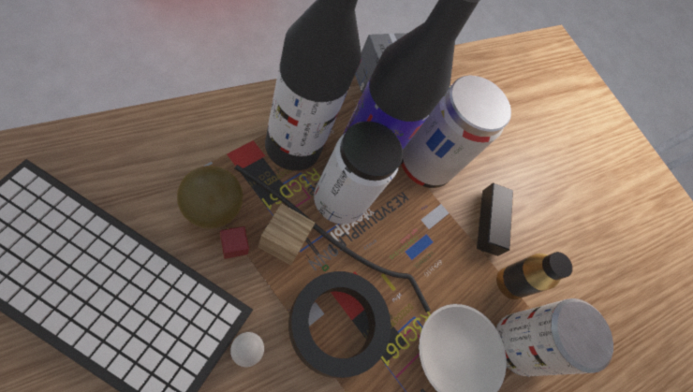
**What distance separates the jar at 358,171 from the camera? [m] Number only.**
0.423

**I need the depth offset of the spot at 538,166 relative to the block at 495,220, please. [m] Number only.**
0.106

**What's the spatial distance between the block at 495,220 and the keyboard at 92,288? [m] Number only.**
0.483

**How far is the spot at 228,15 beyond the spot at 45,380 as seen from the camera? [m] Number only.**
1.115

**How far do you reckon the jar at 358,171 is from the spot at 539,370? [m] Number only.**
0.303

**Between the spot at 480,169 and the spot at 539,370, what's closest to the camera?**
spot at 539,370

